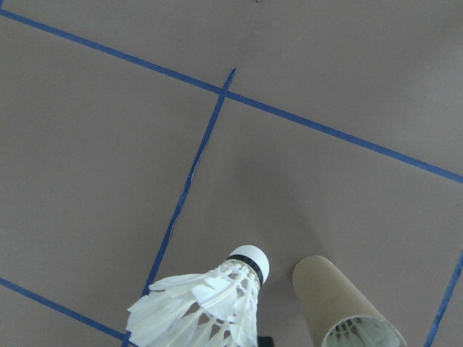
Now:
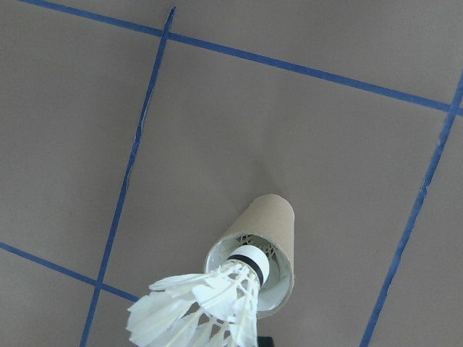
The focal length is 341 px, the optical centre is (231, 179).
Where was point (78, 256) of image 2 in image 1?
[106, 307]
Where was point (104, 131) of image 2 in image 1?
[151, 179]
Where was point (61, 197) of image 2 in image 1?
[95, 243]
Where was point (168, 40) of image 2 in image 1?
[226, 98]
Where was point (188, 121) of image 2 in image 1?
[239, 177]
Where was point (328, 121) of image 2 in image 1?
[376, 190]
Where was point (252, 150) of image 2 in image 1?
[302, 211]
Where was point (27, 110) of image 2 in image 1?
[69, 150]
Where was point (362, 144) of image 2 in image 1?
[406, 214]
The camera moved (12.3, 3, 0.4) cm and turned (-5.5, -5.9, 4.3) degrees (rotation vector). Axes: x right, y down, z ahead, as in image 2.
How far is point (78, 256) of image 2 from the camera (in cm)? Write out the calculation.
Same point in image 1: (106, 307)
Lens distortion: small
With the camera's turn undone = (106, 307) rotated by (5.5, 5.9, -4.3) degrees = (156, 275)
Shift in x = 156 − 78 = 78 px
Pixels from centre = 156 − 231 = -75 px
Depth = (focal length × move right − pixels from centre × move ahead) / shift = (341 × 12.3 − (-75) × 0.4) / 78 = (4194.3 − (-30)) / 78 = 4224.3 / 78 = 54.2 cm
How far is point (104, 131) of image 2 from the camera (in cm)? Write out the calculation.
Same point in image 1: (151, 179)
Lens distortion: small
With the camera's turn undone = (151, 179) rotated by (5.5, 5.9, -4.3) degrees = (186, 151)
Shift in x = 186 − 104 = 82 px
Pixels from centre = 186 − 231 = -45 px
Depth = (focal length × move right − pixels from centre × move ahead) / shift = (341 × 12.3 − (-45) × 0.4) / 82 = (4194.3 − (-18)) / 82 = 4212.3 / 82 = 51.4 cm
